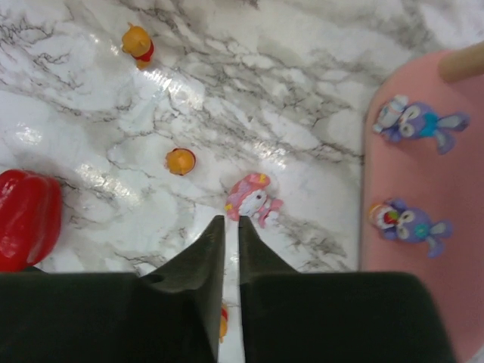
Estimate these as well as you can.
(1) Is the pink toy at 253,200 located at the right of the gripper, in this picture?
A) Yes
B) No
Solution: A) Yes
